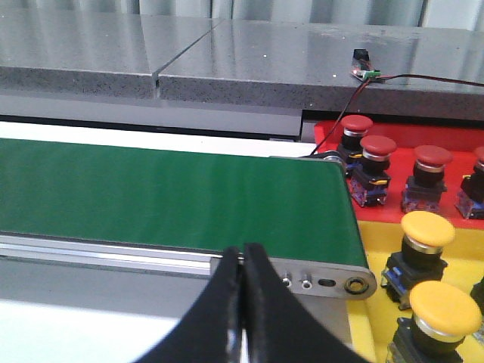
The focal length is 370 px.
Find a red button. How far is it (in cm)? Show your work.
Position in the image: (376, 145)
Endpoints: (361, 145), (396, 145)
Size in pixels = 396 - 361 = 35 px
Physical size: about 3.6 cm
Depth = focal length * physical size / size in pixels = 370 * 3.6 / 35 = 38.1 cm
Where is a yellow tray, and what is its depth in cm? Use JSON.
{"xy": [365, 334], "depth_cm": 26.0}
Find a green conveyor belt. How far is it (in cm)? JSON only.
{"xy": [88, 192], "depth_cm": 32.5}
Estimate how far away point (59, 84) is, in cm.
57.7
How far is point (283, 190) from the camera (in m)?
0.334
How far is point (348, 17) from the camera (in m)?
1.071
